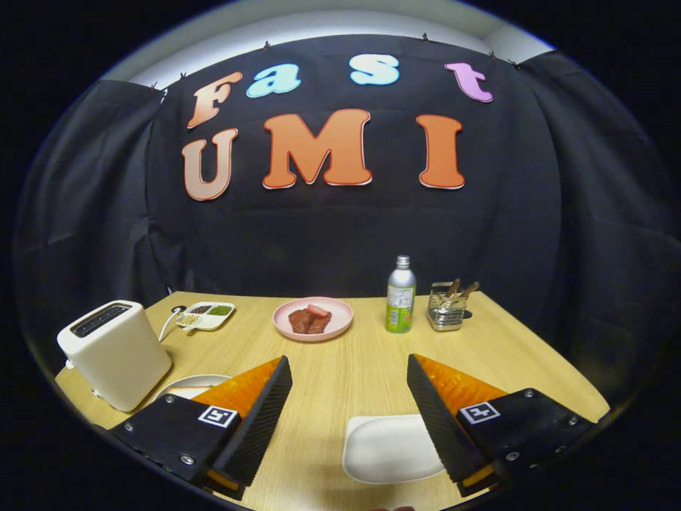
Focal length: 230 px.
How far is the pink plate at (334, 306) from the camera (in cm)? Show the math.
Actual span: about 20.3 cm
Opposite edges: (273, 319), (352, 319)
Apparent span = 352 - 273 = 79 px
Depth = focal length * actual span / apparent span = 230 * 20.3 / 79 = 59.1 cm
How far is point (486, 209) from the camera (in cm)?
66.9
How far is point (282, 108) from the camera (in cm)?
62.3
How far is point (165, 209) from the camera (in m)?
0.81
